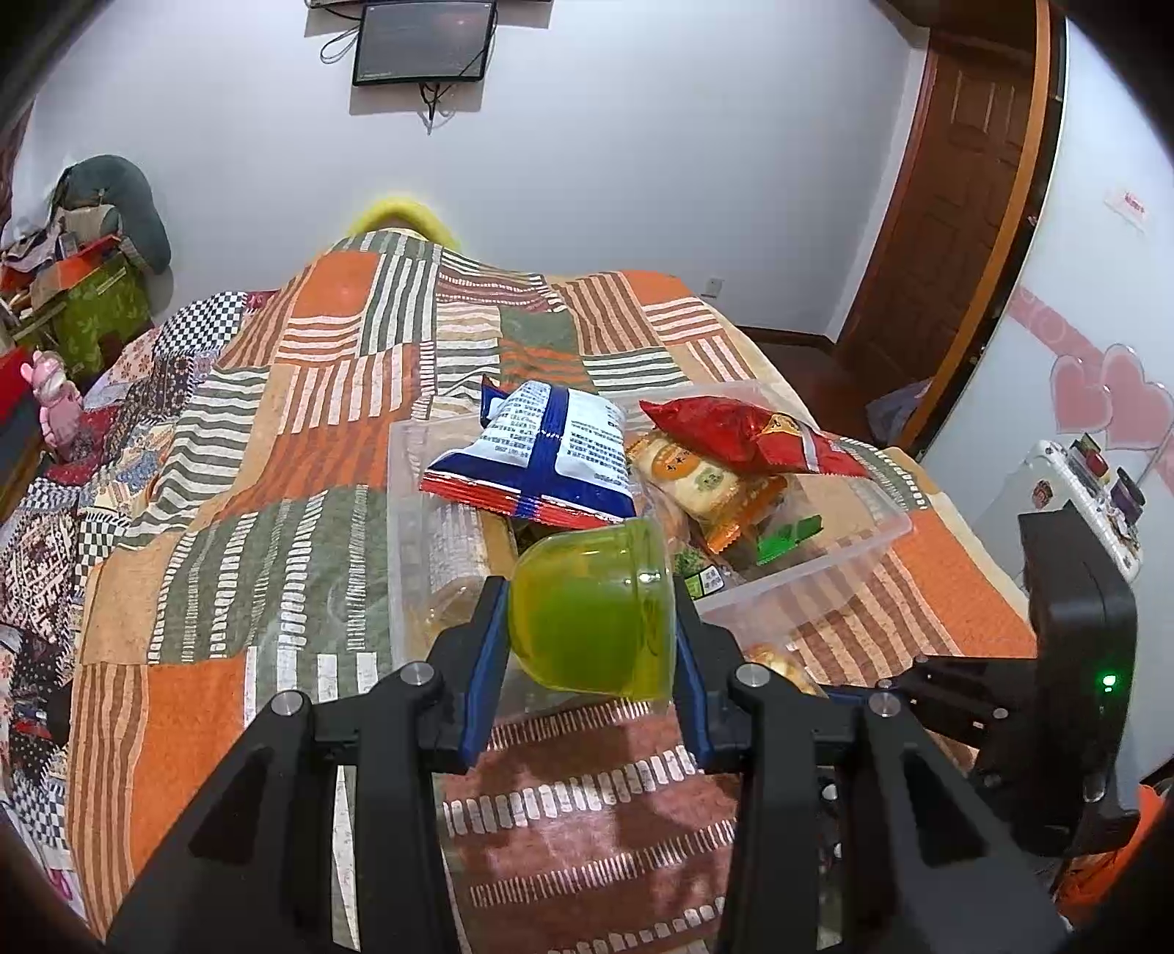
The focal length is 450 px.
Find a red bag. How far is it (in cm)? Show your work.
Pixel: (749, 434)
Edges: (738, 475), (762, 407)
Size in the image = sqrt((762 - 738)**2 + (475 - 407)**2) = 72 px
Actual size ~ 3.7 cm
Distance = focal length * actual size / size in the image = 450 * 3.7 / 72 = 23.1 cm
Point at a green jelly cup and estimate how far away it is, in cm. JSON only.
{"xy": [595, 613], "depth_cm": 9.8}
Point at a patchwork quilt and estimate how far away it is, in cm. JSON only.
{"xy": [243, 514], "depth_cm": 26.5}
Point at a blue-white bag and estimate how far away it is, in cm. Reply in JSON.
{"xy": [536, 463], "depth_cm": 18.4}
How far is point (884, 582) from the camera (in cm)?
25.9
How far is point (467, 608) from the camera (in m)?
0.152
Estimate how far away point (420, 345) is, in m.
0.504
